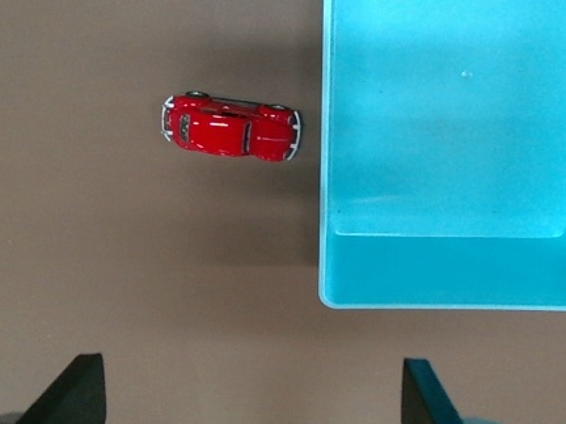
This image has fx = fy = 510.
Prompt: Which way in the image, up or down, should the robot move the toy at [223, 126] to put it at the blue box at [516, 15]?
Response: up

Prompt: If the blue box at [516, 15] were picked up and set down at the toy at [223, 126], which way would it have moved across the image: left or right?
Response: left

